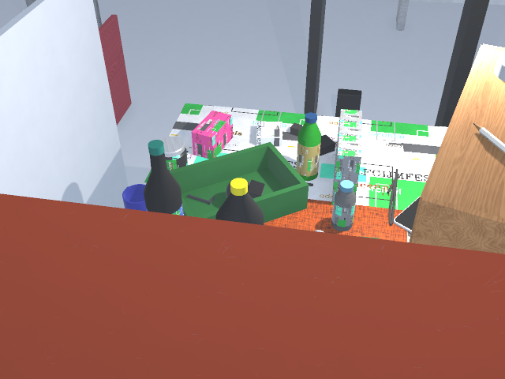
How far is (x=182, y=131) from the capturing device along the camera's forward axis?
5.409ft

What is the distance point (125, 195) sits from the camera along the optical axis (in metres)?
1.268

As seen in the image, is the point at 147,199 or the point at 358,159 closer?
the point at 147,199

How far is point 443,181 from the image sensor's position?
721 millimetres

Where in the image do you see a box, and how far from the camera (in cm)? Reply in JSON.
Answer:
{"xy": [212, 134], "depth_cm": 149.9}

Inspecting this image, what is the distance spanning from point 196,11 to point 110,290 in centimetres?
389.8

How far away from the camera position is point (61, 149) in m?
1.528

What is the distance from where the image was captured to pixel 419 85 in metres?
3.344

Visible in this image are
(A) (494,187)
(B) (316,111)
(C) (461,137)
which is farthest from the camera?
(B) (316,111)

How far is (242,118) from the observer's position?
170.4 cm

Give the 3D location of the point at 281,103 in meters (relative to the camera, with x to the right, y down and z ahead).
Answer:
(0.165, -0.489, 3.191)

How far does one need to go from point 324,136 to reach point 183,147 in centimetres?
41.9

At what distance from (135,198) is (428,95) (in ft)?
7.911

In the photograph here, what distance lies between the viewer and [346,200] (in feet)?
4.135

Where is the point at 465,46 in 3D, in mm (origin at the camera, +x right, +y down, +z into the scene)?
(767, -512, 2004)

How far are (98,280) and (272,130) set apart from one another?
3.408 ft

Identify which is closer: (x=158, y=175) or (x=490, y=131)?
(x=490, y=131)

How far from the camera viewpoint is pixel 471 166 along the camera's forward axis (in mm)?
744
